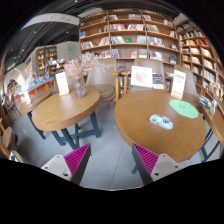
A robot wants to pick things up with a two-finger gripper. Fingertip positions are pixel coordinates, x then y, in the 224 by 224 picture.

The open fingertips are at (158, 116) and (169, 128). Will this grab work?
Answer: No

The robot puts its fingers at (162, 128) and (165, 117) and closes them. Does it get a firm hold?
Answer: Yes

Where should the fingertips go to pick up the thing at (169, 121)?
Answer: [[161, 126], [164, 115]]

